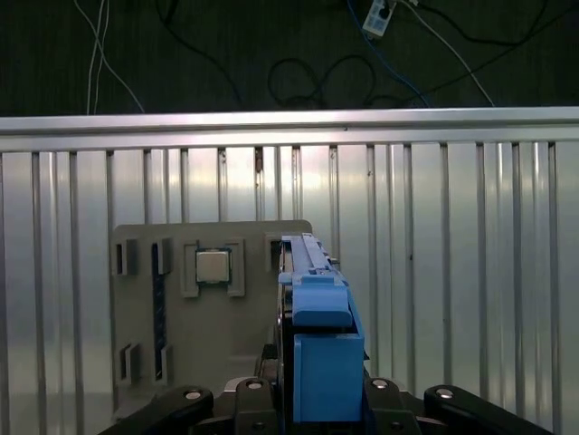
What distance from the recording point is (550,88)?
1.241 m

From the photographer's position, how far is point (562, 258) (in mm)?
389

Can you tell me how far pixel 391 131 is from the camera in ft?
1.267

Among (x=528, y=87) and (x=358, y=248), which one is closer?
(x=358, y=248)

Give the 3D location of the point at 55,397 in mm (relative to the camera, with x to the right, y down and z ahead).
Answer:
(-250, 190, 383)

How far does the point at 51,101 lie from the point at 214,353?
124.8 cm

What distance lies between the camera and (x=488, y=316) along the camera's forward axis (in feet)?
1.273

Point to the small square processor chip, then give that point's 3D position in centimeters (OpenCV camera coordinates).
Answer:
(213, 266), at (-7.5, 4.6, 36.4)

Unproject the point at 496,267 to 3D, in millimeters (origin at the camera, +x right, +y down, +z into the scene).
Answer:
(228, 50, 389)

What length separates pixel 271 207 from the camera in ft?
1.266

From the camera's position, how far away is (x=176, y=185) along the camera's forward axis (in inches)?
15.16

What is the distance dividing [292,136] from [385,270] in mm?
176

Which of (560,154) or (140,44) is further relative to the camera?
(140,44)

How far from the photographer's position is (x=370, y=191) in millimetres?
391

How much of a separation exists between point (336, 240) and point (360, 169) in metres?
0.081

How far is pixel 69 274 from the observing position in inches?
15.09

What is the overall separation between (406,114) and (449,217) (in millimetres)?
120

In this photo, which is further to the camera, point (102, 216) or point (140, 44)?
point (140, 44)
